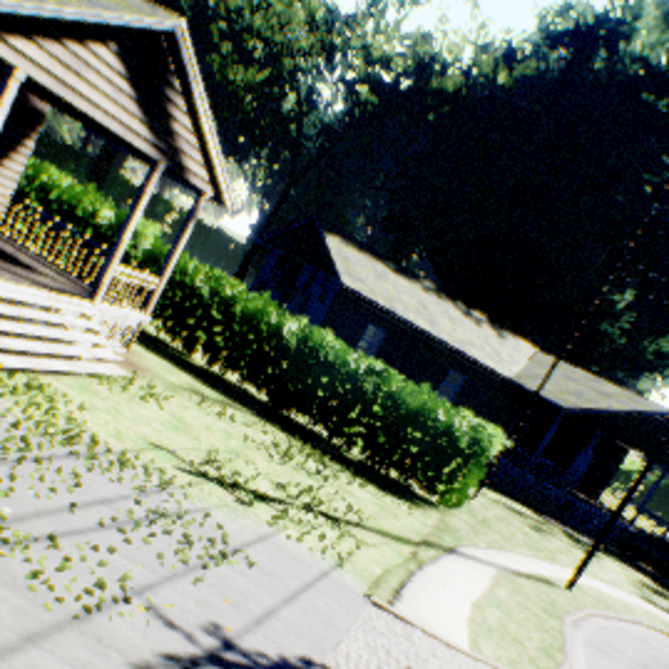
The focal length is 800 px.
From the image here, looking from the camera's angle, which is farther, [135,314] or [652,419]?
[652,419]

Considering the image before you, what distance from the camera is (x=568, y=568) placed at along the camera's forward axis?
23743 millimetres

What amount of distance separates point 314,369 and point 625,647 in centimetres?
1116

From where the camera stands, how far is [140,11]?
14504 mm

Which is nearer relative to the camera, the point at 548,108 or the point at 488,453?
the point at 488,453

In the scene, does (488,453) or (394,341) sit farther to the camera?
(394,341)

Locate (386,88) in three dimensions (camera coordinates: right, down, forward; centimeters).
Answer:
(314, -1457, 5218)

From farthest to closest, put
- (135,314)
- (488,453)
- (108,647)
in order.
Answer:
(488,453), (135,314), (108,647)

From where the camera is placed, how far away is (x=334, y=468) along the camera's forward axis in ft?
65.8

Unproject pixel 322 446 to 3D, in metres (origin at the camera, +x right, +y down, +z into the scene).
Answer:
(-0.36, 3.26, 22.35)

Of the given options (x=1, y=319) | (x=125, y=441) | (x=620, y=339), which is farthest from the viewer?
(x=620, y=339)

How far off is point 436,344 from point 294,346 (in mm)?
15451

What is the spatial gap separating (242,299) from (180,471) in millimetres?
11296

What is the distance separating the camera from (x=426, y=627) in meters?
11.8

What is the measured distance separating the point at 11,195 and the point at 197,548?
1460cm

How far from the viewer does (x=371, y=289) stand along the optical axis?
35.4 meters

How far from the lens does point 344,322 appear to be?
35.7 meters

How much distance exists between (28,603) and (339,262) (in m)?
29.3

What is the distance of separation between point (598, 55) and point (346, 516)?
50.3m

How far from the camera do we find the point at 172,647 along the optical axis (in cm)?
756

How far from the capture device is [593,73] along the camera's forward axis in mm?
56137

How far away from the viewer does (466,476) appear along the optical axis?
2193 centimetres

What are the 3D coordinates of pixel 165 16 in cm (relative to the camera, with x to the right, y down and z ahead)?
(-298, -541, 1503)
